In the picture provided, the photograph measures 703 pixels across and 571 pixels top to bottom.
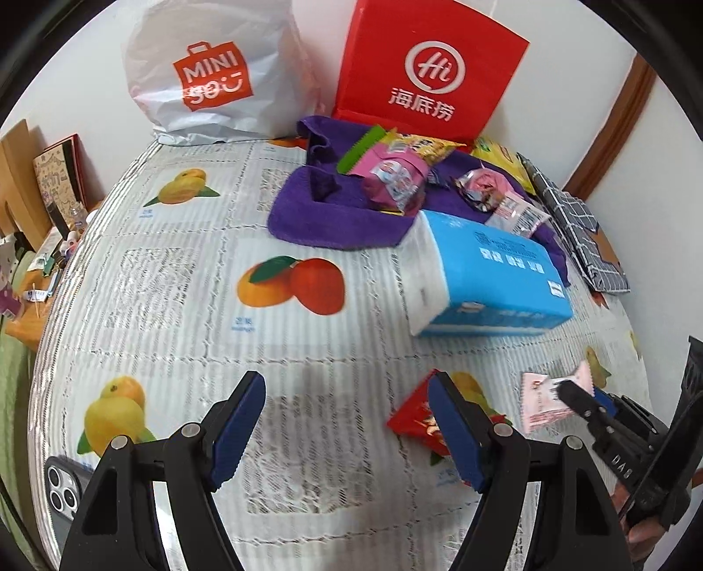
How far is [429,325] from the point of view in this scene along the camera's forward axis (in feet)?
0.595

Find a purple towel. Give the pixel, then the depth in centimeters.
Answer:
(334, 215), 20.1 centimeters

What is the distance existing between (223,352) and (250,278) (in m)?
0.062

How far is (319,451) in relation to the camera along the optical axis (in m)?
0.143

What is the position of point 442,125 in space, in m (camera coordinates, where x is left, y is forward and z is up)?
(-0.143, 0.319, 0.267)

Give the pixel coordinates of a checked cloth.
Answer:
[576, 229]

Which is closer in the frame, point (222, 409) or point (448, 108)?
point (222, 409)

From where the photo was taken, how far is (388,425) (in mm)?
157

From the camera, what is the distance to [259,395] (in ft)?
0.350

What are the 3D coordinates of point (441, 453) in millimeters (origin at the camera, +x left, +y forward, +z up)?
(-60, 146, -94)

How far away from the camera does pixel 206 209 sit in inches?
8.78

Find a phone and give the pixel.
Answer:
(62, 488)

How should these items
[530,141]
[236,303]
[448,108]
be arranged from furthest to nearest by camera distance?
[530,141], [448,108], [236,303]

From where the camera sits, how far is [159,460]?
5.7 cm

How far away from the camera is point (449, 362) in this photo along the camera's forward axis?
195 mm

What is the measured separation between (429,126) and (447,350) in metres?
0.326

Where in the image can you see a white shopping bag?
(211, 75)

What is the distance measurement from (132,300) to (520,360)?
1.111ft

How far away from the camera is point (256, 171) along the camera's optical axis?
26.4 cm

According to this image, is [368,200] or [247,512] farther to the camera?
[368,200]

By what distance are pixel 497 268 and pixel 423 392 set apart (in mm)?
103

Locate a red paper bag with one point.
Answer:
(431, 75)
